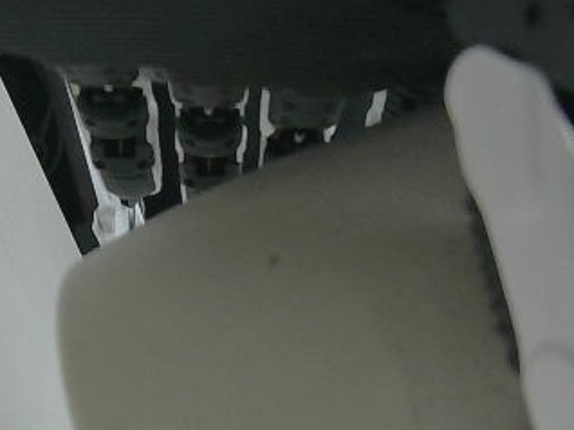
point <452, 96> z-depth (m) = 0.09
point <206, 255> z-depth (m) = 0.12
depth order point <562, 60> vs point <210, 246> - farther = point <210, 246>
